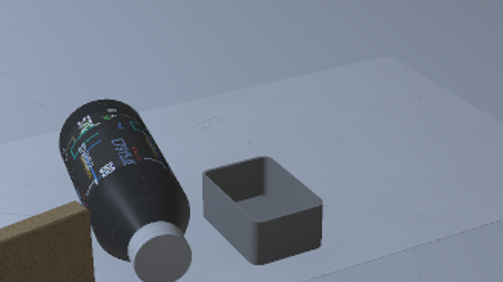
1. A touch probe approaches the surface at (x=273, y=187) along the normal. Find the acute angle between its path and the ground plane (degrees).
0
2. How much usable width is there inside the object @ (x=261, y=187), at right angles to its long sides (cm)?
4.1
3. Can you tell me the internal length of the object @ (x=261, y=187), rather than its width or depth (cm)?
6.1
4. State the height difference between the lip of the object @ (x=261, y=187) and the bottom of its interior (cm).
2.5
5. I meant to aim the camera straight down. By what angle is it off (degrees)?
63
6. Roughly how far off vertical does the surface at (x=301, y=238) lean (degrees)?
0
